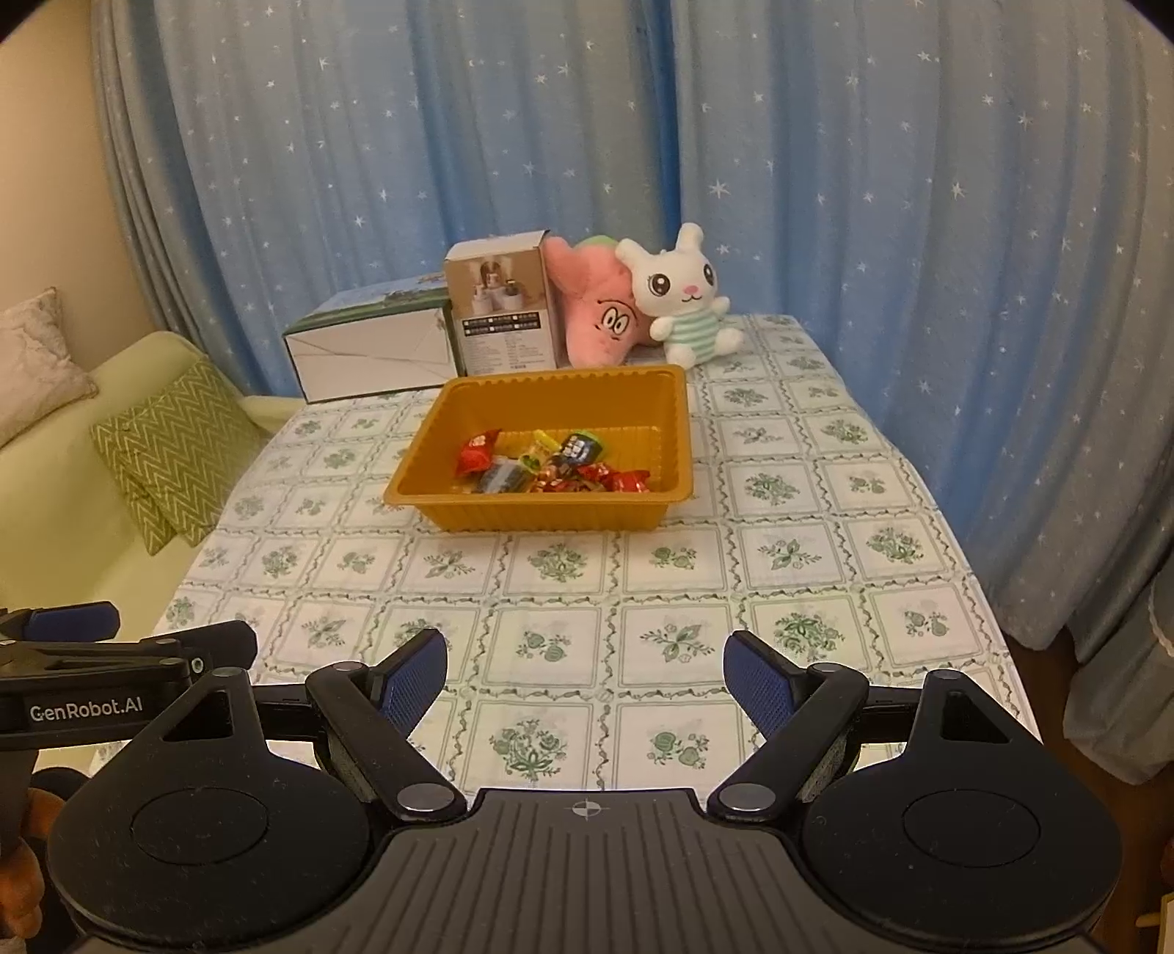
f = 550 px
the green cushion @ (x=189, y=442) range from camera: 108.5 cm
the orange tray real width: 26.7 cm
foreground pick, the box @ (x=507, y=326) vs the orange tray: the orange tray
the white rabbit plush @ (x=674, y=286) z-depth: 63.6 cm
